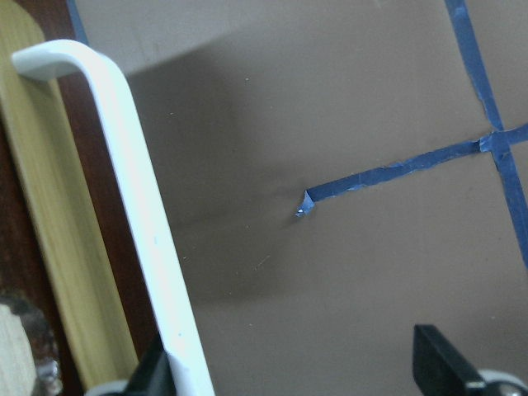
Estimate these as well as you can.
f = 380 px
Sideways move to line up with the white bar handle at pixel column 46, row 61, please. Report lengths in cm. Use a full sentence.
Centering the tool tip on the white bar handle at pixel column 46, row 61 calls for a sideways translation of 8.8 cm left.
